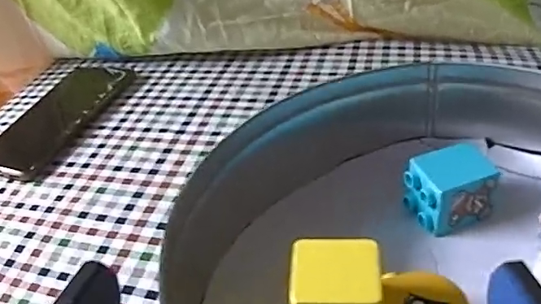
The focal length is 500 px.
(1) In the image, does the black phone appear up or down from the round metal tin at (202, 194)?
Solution: up
(2) in this photo, which way does the blue brick at (451, 186) have to slide to end up at the round metal tin at (202, 194): right or left?
Solution: left
(3) With the blue brick at (451, 186) as the goal, is the required motion of the black phone to the left or to the right in the image?
Solution: right
(4) Moving the round metal tin at (202, 194) so it sits at the black phone: farther from the camera, or closer to the camera?
Solution: farther
